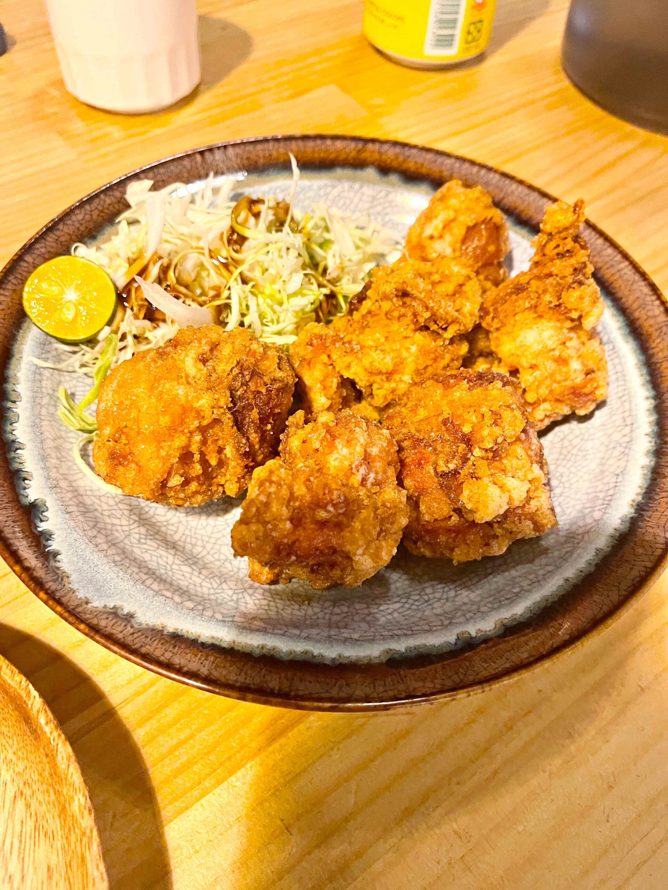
The physical width of the calamansi half comes out to 0.030 m.
The true length of the fried chicken piece seen at x=549, y=323, not its pixel size, is 0.066 m.
The estimated width of the shredded onion seen at x=175, y=306 is 0.007 m.
Between the shredded cabbage seen at x=216, y=275 and the fried chicken piece seen at x=549, y=323, the one that comes first in depth is the fried chicken piece.
